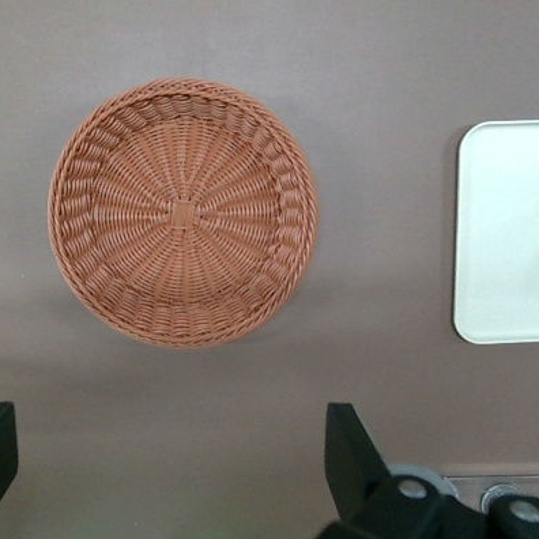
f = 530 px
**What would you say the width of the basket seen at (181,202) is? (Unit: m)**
0.289m

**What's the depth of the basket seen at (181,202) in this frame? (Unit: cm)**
61.5cm

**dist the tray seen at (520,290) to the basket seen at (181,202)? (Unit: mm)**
419mm

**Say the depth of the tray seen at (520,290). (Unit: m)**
0.631m

